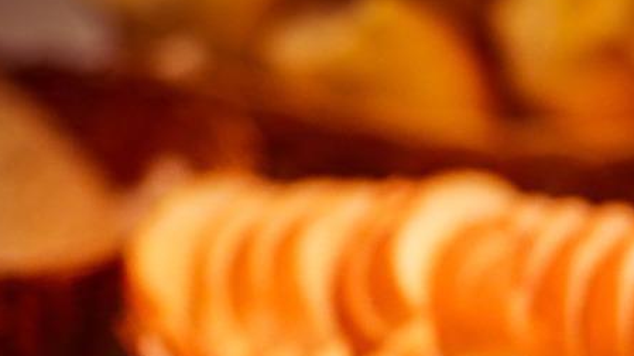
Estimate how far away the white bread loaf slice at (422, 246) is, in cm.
71.5
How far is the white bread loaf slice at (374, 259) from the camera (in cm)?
71.7
